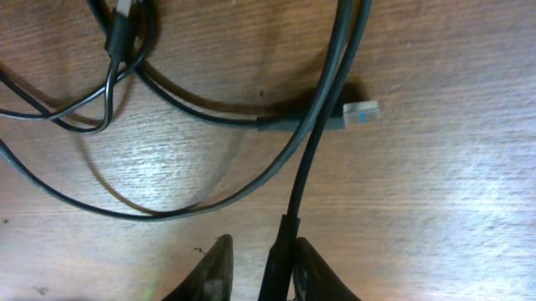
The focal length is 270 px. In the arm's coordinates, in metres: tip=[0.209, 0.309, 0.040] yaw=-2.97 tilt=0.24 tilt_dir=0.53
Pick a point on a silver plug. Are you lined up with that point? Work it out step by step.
Silver plug: at (360, 110)
Where the gripper would land: (288, 171)
Gap right in the image ~ 0.029 m
Gap up in the image ~ 0.037 m
Image right, in the arm's axes = (cos(yaw), sin(yaw)) = (cos(-2.97), sin(-2.97)) = (-0.985, -0.171)
Image up, in the arm's axes = (-sin(yaw), cos(yaw)) = (0.171, -0.985)
Move = gap right * image right + gap up * image up = 0.029 * (-0.985, -0.171) + 0.037 * (0.171, -0.985) = (-0.022, -0.041) m
Target = tip + move = (0.209, 0.309) + (-0.022, -0.041) = (0.187, 0.268) m
Distance to move = sqrt((-0.022)**2 + (-0.041)**2) = 0.047 m
Lined up (within 0.02 m)? 0.047 >= 0.02, so no
